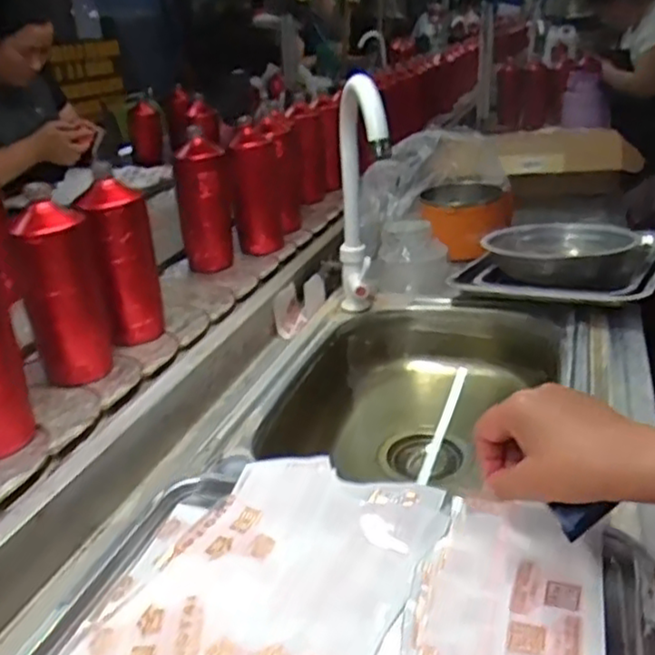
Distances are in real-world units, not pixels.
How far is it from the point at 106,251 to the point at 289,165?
0.541m

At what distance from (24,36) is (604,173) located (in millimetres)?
1451

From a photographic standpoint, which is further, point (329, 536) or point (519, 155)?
point (519, 155)

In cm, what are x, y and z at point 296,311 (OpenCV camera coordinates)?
(-4.6, -2.3, 100.7)

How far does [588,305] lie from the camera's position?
2.742 feet

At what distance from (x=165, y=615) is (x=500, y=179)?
103.8 cm

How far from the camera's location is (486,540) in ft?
1.645

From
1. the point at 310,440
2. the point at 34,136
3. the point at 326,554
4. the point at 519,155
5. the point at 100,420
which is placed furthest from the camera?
the point at 34,136

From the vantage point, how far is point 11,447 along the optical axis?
63.9 cm

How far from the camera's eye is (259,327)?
0.918 metres

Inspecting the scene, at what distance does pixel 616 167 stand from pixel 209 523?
108.6 cm

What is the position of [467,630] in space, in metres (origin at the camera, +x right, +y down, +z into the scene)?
(0.090, 0.194, 0.437)

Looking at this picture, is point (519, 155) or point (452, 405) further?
point (519, 155)

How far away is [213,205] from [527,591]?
0.752 metres

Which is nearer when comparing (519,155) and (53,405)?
(53,405)

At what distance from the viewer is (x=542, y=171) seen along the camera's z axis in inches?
52.07

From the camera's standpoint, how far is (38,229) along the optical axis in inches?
27.60

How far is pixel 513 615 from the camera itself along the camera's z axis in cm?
44.5

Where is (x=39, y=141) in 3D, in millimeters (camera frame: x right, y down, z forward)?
(-746, -483, 1767)

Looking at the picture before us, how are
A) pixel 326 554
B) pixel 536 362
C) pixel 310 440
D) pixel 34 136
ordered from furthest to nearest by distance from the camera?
pixel 34 136
pixel 310 440
pixel 536 362
pixel 326 554

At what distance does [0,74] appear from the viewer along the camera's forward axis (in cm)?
178.5

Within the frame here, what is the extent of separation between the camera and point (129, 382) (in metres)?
0.744

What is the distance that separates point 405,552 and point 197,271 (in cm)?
67.3
